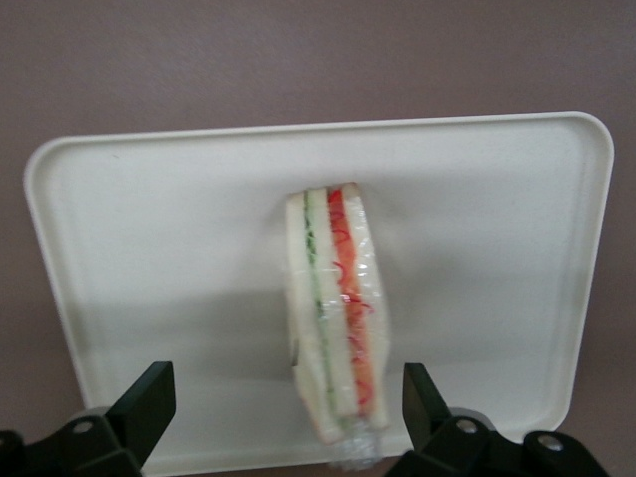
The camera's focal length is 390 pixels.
<question>Farther one, the sandwich at pixel <335, 316> or the tray at pixel <148, 258>?
(A) the tray
(B) the sandwich</question>
<answer>A</answer>
<question>Between point <483, 302> and point <520, 40>, what's closest to the camera?
(A) point <520, 40>
(B) point <483, 302></question>
<answer>A</answer>
<question>Give me the range from the camera to point <237, 320>.
(A) 28cm
(B) 18cm</question>
<answer>A</answer>
<question>Where along the depth axis is point <586, 242>, counting from the camera?
(A) 59cm
(B) 28cm</question>
<answer>B</answer>
<question>Depth to point <264, 235>, please.
(A) 13cm
(B) 9cm
(C) 27cm
(D) 19cm</question>
<answer>C</answer>
<question>Does point <458, 102> fall at a range of less than 40cm from the camera?
(A) Yes
(B) No</question>
<answer>A</answer>
<question>Looking at this photo, what's the depth of point <257, 424>?
(A) 50cm
(B) 31cm</question>
<answer>B</answer>
<question>What's the straight distance from the tray at pixel <148, 258> over to the sandwich at pixel <335, 316>?
(A) 4cm
(B) 7cm
(C) 2cm
(D) 14cm</question>
<answer>D</answer>
